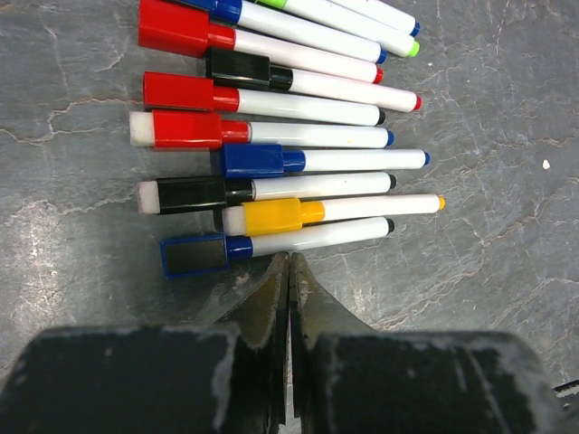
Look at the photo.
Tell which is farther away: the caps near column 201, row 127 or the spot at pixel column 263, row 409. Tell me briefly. The caps near column 201, row 127, I'd say.
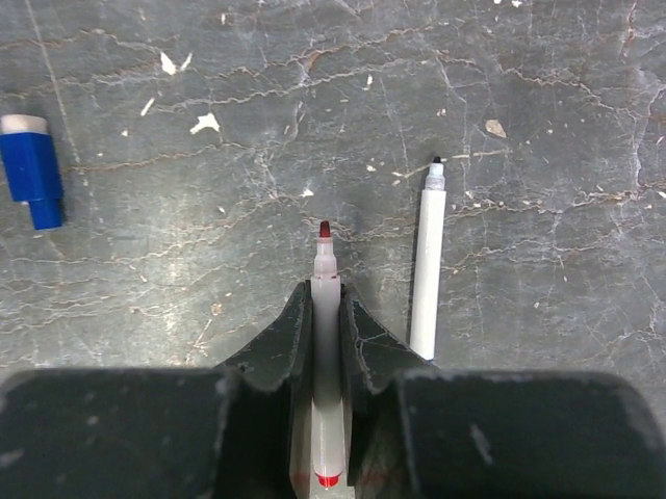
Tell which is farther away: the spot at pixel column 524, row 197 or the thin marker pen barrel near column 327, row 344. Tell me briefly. The spot at pixel column 524, row 197, I'd say.
